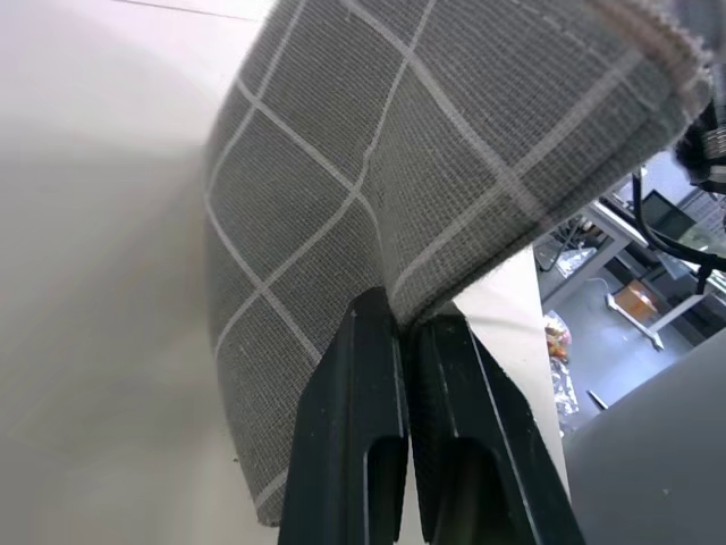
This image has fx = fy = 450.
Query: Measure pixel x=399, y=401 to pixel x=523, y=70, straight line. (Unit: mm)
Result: I get 52 mm.
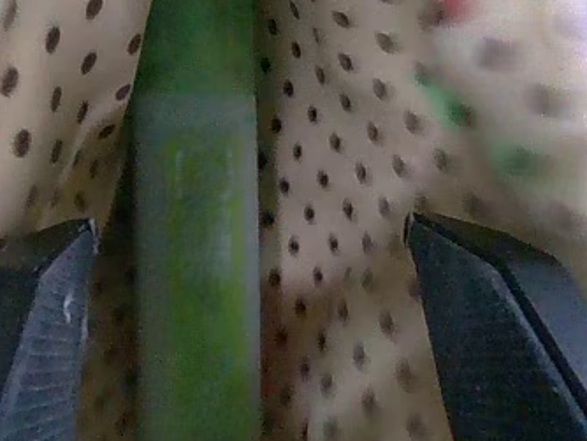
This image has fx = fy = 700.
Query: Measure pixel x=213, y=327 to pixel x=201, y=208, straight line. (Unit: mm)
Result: I get 24 mm.
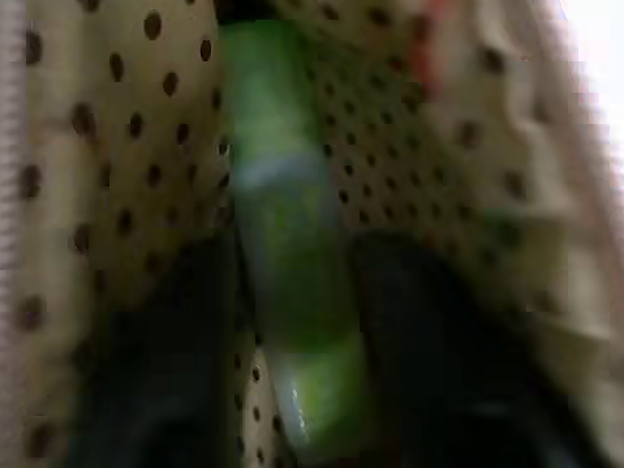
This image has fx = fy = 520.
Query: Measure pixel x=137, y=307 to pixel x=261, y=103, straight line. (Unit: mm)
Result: I get 56 mm.
